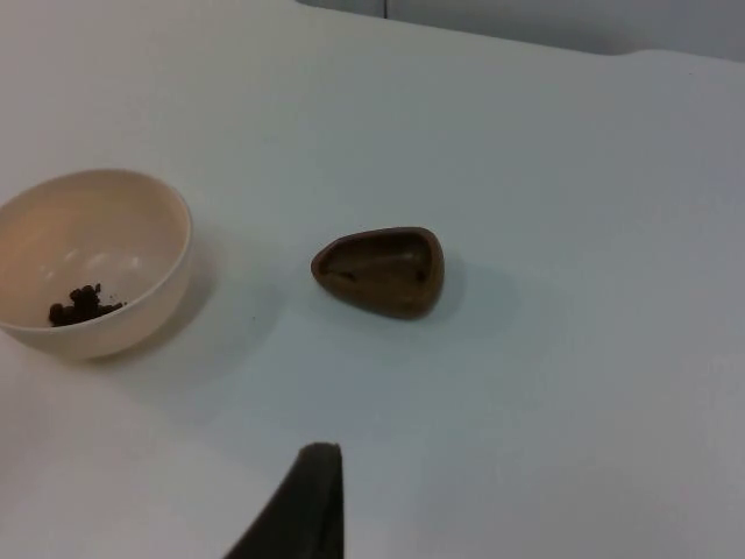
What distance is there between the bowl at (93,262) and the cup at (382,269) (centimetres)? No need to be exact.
Around 22cm, point to point.
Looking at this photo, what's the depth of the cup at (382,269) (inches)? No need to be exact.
20in, roughly.
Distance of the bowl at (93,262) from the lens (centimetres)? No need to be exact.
Looks like 53cm.
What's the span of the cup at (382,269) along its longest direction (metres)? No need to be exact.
I'd guess 0.09m.
